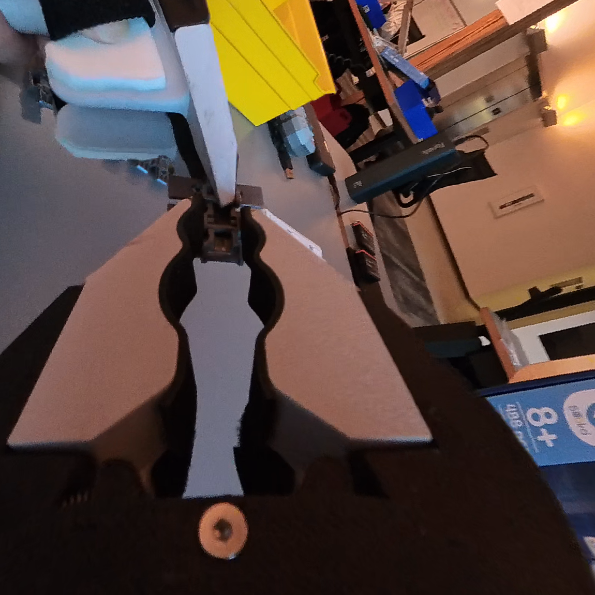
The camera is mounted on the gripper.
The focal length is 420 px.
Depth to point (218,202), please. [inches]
Roughly 5.8 inches
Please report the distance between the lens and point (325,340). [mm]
Roughly 85 millimetres
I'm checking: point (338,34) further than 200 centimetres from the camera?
Yes
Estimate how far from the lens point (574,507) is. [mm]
Roughly 389 millimetres
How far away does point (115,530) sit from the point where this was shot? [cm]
Roughly 5.2 centimetres
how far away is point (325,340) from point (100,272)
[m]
Roughly 0.054 metres
